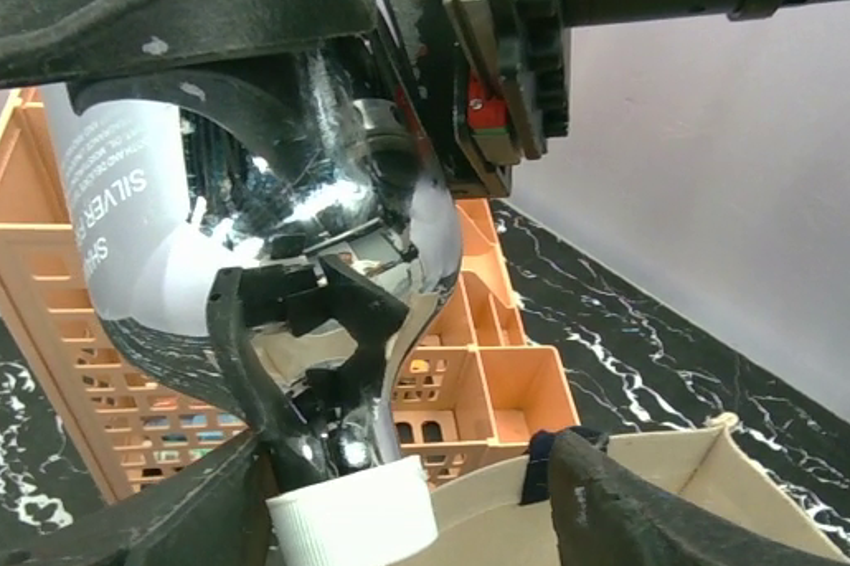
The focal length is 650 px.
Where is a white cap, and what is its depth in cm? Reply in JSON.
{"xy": [349, 525], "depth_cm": 11.5}
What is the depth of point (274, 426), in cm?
12.0
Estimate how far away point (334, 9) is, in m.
0.09
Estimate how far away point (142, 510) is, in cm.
9.4
